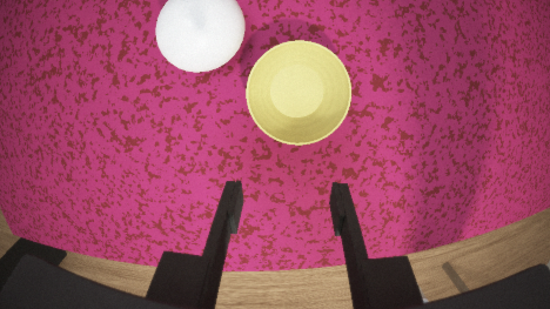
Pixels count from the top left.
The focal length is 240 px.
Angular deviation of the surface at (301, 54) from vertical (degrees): 45
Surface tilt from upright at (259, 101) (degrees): 43
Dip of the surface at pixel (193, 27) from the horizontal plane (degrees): 11
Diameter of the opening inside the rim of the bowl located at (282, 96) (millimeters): 84
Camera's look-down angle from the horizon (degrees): 69
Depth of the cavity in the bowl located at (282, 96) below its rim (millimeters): 20
